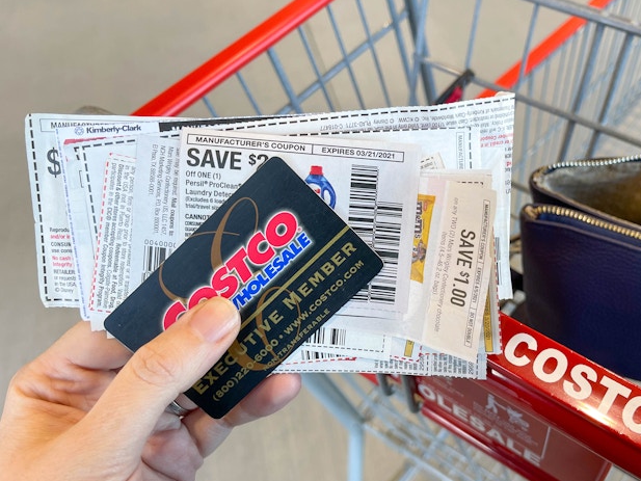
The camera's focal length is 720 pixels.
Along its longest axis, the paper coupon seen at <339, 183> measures 91 mm.
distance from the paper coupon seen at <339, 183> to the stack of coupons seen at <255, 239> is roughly 37 mm
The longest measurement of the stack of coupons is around 176 mm.
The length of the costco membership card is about 90 mm.
